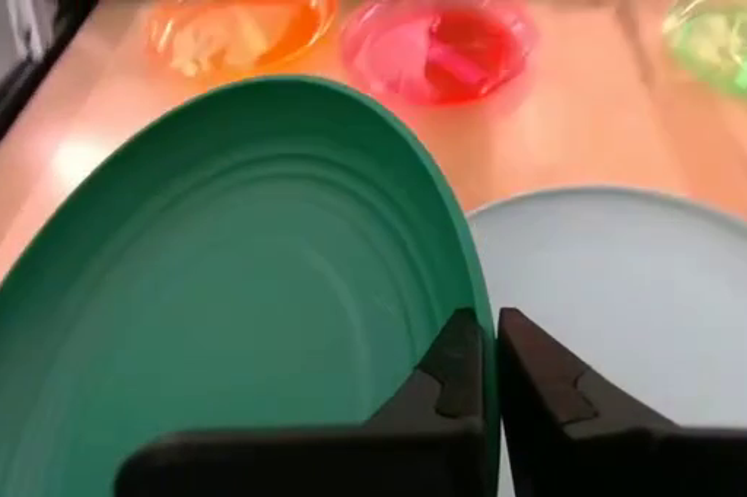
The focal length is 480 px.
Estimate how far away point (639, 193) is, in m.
0.272
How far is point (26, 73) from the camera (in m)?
0.377
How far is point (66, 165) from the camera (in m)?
0.324
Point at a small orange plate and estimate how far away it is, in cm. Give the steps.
Pixel: (222, 41)
Opposite edges: (148, 40), (315, 40)
Apparent size = 315 - 148 = 167 px
Physical size ≈ 14.3 cm
Distance = focal length * physical size / apparent size = 480 * 14.3 / 167 = 41.1 cm
